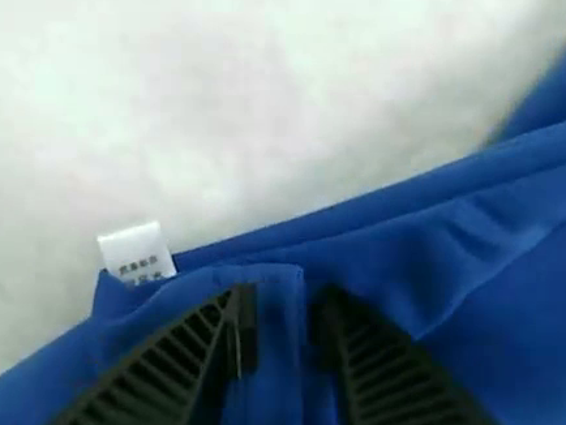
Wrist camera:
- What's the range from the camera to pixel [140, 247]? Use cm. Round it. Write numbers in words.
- Fourteen centimetres
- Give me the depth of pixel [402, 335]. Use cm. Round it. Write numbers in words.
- Eleven centimetres
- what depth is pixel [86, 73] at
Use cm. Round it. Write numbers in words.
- Thirteen centimetres
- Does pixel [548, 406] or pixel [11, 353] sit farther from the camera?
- Pixel [11, 353]
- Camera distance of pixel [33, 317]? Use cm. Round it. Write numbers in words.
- Fifteen centimetres
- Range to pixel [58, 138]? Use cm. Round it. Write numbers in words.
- Thirteen centimetres
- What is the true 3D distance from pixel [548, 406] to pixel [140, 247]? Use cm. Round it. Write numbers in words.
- Ten centimetres
